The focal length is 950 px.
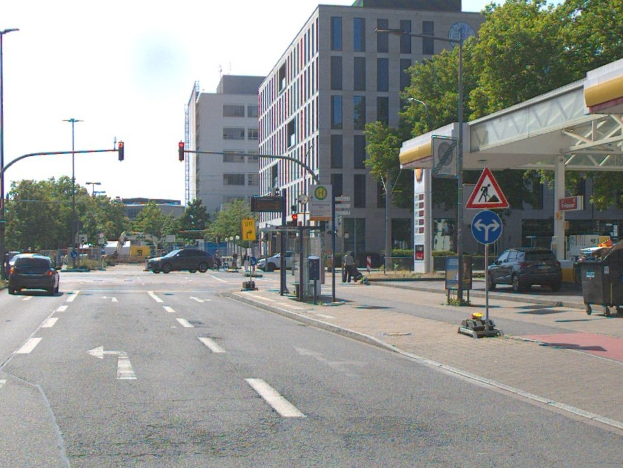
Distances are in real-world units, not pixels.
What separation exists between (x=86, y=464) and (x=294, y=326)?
15.7 m

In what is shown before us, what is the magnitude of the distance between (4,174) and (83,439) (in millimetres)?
39096

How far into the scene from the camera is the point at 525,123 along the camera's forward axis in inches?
1235

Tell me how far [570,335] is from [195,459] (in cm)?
1126

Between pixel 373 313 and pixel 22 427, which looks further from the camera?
pixel 373 313

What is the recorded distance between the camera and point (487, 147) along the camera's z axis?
34.7 meters

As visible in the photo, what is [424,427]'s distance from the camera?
8.90 m

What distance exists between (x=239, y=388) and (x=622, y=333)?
28.7ft

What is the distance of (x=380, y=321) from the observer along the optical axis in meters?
21.8

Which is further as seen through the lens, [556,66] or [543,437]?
[556,66]

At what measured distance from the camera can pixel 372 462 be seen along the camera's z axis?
7270 millimetres

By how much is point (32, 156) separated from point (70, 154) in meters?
1.77

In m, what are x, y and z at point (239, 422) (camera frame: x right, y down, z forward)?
(-0.69, 1.70, 8.99)

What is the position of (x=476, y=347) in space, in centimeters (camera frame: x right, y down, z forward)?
(280, 182, 1603)

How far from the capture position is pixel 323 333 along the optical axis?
20294mm

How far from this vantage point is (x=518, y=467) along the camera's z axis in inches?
283

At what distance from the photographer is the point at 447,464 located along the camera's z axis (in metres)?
7.28

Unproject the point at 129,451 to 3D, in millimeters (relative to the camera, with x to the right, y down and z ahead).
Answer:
(-1448, 1650, 7559)

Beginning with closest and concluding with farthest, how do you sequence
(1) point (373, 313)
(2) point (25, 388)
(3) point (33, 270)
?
1. (2) point (25, 388)
2. (1) point (373, 313)
3. (3) point (33, 270)

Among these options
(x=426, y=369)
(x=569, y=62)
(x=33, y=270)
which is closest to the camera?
(x=426, y=369)

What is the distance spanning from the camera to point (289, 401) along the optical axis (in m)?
10.3

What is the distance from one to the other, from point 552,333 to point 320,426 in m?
9.62

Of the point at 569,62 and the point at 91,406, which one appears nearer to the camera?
the point at 91,406
